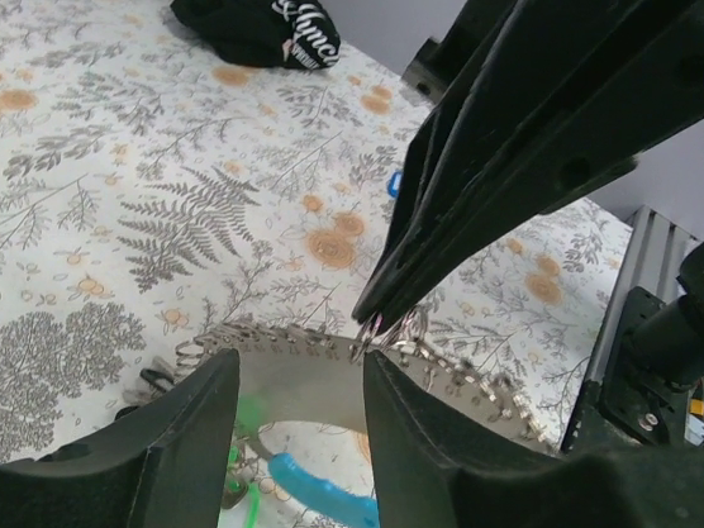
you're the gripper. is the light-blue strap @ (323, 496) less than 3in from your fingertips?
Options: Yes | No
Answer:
No
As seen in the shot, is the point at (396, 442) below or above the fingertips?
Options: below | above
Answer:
below
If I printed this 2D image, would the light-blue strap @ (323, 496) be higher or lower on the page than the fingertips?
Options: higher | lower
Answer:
lower
